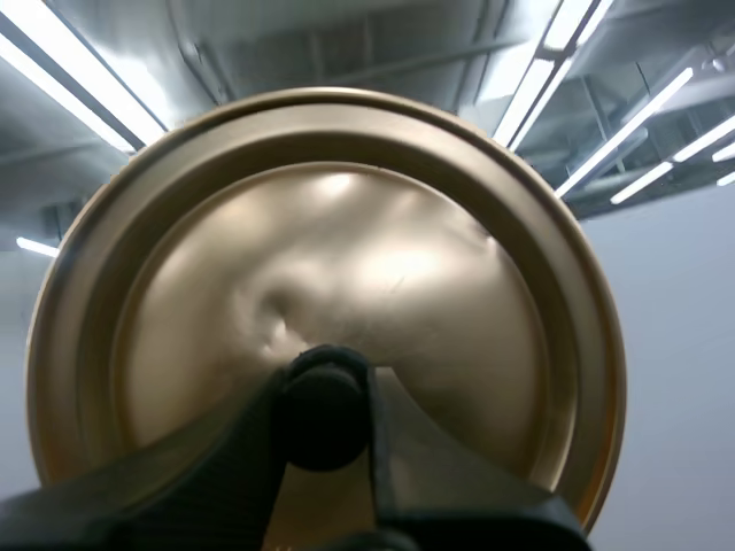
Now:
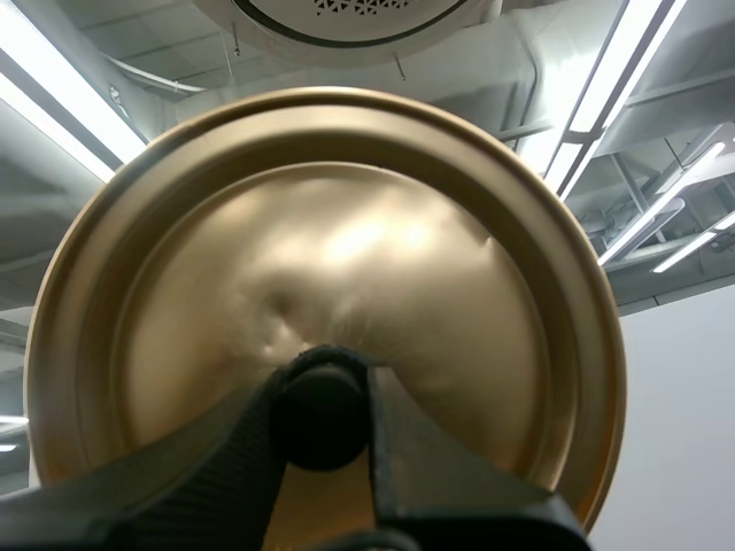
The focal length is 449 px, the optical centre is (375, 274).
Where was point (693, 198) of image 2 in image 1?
[656, 128]
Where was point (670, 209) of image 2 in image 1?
[632, 138]
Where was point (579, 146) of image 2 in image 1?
[551, 64]
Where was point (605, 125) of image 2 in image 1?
[580, 43]
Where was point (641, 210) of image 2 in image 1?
[605, 138]
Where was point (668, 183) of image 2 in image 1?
[634, 110]
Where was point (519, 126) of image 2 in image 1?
[492, 39]
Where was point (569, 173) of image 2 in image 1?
[538, 96]
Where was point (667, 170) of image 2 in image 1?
[635, 97]
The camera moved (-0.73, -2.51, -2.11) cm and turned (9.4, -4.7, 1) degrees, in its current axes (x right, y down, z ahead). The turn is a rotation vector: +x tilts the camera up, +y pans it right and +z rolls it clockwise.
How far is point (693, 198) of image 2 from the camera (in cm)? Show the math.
Match in image 1: (656, 128)
Lens distortion: small
Corrected for the turn = (656, 128) rotated by (-9.4, 4.7, -1) degrees = (695, 195)
Shift in y = 195 - 198 = -3 px, too small to triangulate
Depth ~ 409.7 cm
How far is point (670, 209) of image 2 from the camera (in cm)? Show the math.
Match in image 1: (632, 138)
Lens distortion: small
Corrected for the turn = (632, 138) rotated by (-9.4, 4.7, -1) degrees = (671, 206)
Shift in y = 206 - 209 = -3 px, too small to triangulate
Depth ~ 356.5 cm
